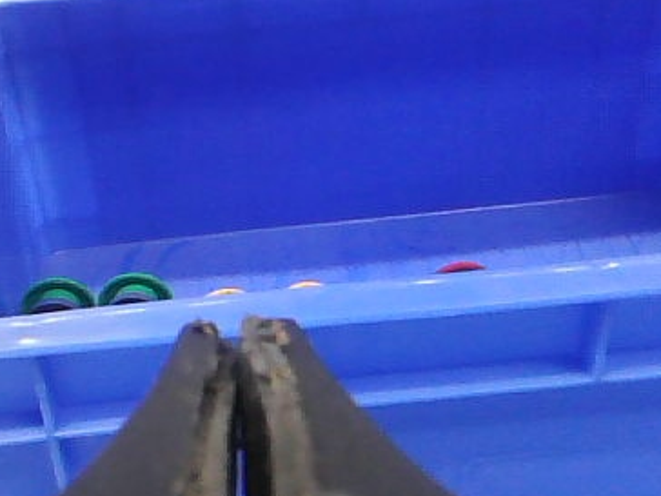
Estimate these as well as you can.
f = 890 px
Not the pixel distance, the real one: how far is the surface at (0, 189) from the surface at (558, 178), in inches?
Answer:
12.9 inches
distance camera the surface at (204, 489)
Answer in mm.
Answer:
77 millimetres
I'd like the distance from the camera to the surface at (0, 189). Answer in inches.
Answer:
17.5 inches
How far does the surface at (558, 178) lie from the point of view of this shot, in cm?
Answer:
56.0 centimetres
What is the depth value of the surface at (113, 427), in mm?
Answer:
216 millimetres
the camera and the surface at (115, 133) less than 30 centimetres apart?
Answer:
nope
